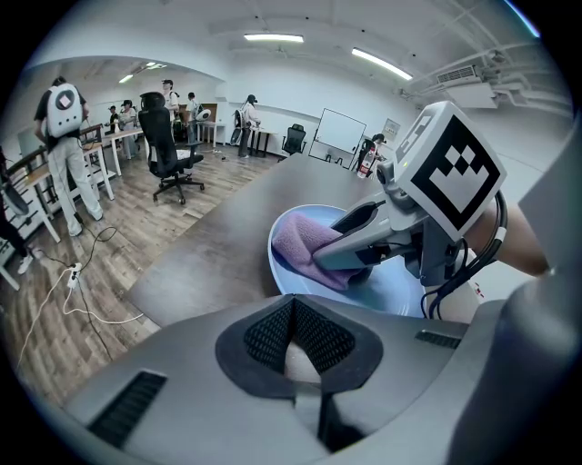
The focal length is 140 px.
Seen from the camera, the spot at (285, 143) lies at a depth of 364cm.
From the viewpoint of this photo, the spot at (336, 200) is 41cm away.
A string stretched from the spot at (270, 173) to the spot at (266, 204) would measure 21cm.
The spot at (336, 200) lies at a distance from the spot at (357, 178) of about 57cm.
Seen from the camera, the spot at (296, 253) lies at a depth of 16cm.
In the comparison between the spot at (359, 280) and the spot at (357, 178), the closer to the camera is the spot at (359, 280).
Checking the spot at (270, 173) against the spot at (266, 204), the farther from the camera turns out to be the spot at (270, 173).
